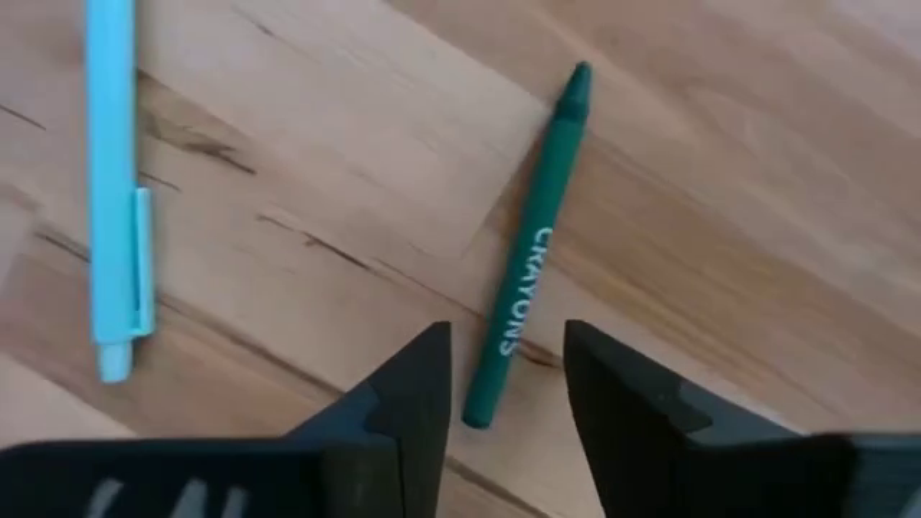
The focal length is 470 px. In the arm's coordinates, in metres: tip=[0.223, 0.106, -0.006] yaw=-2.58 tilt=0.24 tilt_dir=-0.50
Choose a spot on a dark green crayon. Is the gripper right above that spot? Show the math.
Dark green crayon: pixel (525, 252)
Spot straight below the gripper: (514, 334)
Gap right in the picture ≈ 0.003 m
Gap up in the picture ≈ 0.019 m
Picture right, in the arm's axes = (cos(yaw), sin(yaw)) = (cos(-2.58), sin(-2.58)) = (-0.846, -0.533)
Picture up, in the arm's axes = (-sin(yaw), cos(yaw)) = (0.533, -0.846)
Move = gap right * picture right + gap up * picture up = 0.003 * (-0.846, -0.533) + 0.019 * (0.533, -0.846) = (0.008, -0.018) m
Target = tip + move = (0.223, 0.106) + (0.008, -0.018) = (0.231, 0.088) m
Distance to move = sqrt(0.008^2 + (-0.018)^2) = 0.01970 m
Lined up (within 0.02 m)? 0.01970 < 0.02, so yes
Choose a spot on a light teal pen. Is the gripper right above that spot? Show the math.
Light teal pen: pixel (111, 187)
Spot straight below the gripper: (514, 334)
Gap right in the picture ≈ -0.099 m
Gap up in the picture ≈ 0.035 m
Picture right, in the arm's axes = (cos(yaw), sin(yaw)) = (cos(-2.58), sin(-2.58)) = (-0.846, -0.533)
Picture up, in the arm's axes = (-sin(yaw), cos(yaw)) = (0.533, -0.846)
Move = gap right * picture right + gap up * picture up = -0.099 * (-0.846, -0.533) + 0.035 * (0.533, -0.846) = (0.102, 0.023) m
Target = tip + move = (0.223, 0.106) + (0.102, 0.023) = (0.325, 0.129) m
Distance to move = sqrt(0.102^2 + 0.023^2) = 0.105 m
Lined up (within 0.02 m)? 0.105 >= 0.02, so no
